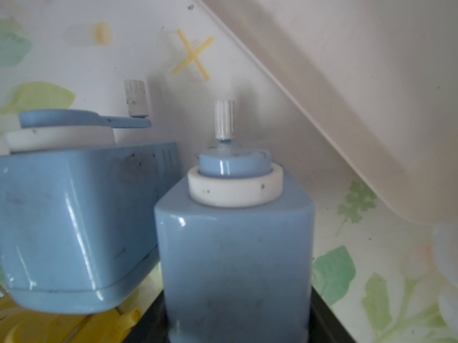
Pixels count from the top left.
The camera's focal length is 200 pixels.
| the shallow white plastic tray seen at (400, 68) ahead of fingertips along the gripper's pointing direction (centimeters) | 6.0 |
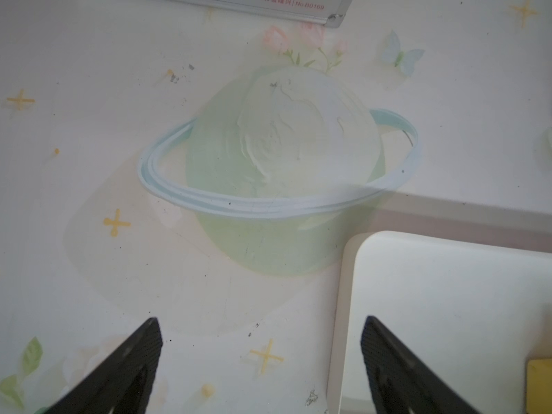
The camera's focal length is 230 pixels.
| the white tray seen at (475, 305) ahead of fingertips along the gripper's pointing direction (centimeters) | 10.3 |
